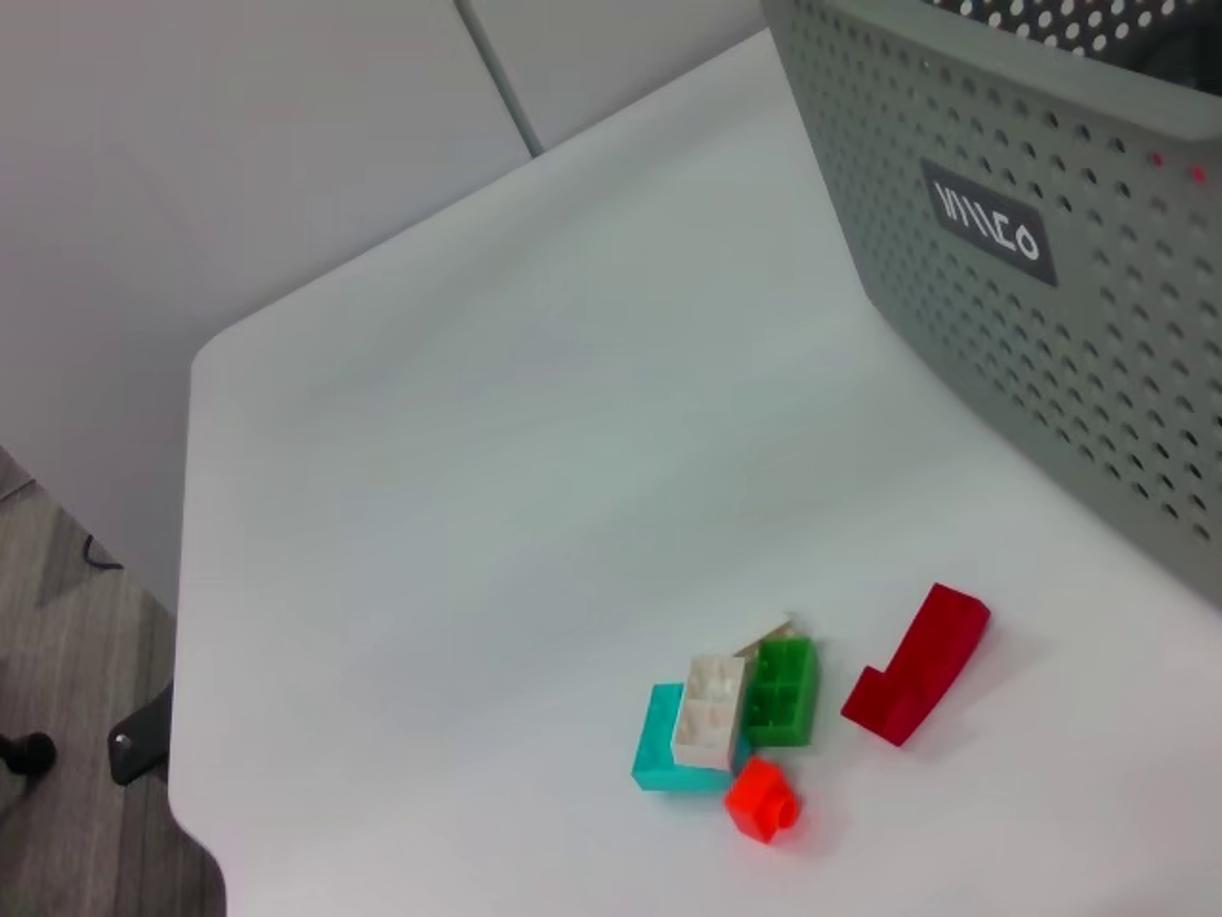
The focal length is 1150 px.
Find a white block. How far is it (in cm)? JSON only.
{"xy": [707, 725], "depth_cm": 32.2}
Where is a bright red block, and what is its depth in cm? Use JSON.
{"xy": [888, 702], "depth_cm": 31.5}
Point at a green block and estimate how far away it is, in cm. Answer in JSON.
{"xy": [787, 663], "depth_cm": 33.9}
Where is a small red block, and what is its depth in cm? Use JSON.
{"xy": [760, 803], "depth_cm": 30.5}
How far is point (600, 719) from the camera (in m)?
0.37
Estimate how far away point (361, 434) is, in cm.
55.7
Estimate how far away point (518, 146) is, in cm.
71.3
